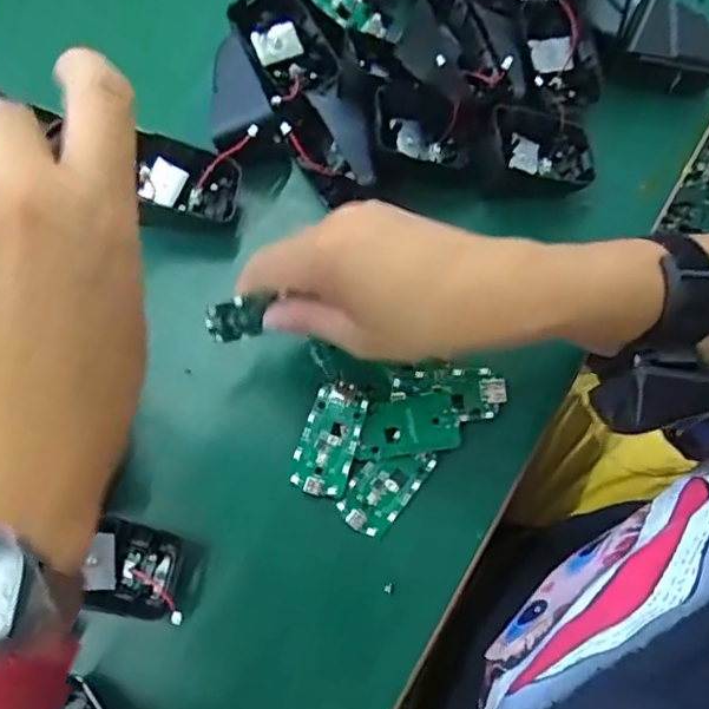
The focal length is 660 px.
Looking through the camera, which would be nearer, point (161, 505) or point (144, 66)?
point (161, 505)

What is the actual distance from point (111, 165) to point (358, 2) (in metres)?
0.32

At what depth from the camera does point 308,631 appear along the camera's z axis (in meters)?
0.34

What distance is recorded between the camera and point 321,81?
1.433 ft

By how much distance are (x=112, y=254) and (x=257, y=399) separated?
8.97 inches

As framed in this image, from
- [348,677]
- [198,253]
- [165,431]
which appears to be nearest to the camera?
[348,677]

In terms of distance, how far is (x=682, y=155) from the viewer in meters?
0.51

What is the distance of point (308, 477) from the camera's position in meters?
0.35

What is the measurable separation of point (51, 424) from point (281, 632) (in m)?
0.23

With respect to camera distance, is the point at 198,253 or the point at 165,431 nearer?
the point at 165,431

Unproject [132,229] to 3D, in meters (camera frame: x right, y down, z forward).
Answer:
(-0.060, -0.033, 0.181)

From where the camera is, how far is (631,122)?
1.616ft

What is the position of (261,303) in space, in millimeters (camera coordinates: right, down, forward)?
(-47, -23, 330)

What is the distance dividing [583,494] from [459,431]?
21.4 centimetres

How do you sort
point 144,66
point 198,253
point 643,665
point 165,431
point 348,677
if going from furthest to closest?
point 144,66
point 198,253
point 165,431
point 348,677
point 643,665

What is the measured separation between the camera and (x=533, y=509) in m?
0.52

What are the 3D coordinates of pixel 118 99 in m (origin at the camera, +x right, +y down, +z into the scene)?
(-0.066, -0.069, 0.190)

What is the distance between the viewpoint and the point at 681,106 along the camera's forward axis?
475 millimetres

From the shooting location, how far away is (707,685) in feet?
0.61

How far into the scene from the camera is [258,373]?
0.40 metres

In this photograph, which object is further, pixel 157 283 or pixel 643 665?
pixel 157 283

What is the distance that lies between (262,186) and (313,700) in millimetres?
310

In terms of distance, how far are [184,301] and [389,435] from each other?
6.07 inches
